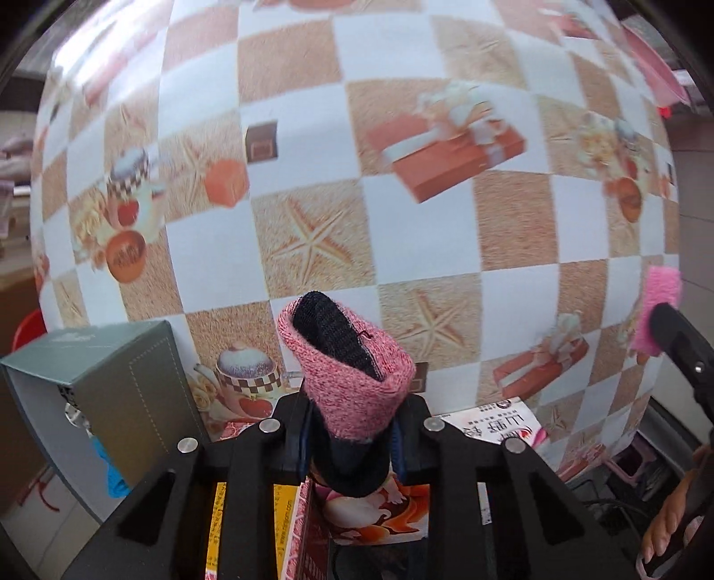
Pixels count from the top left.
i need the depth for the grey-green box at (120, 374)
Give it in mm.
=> 114
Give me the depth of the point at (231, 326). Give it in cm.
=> 14.8
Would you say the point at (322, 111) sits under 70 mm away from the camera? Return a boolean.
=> False
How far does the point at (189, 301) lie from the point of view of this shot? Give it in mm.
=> 143
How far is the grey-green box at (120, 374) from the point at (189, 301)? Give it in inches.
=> 2.5
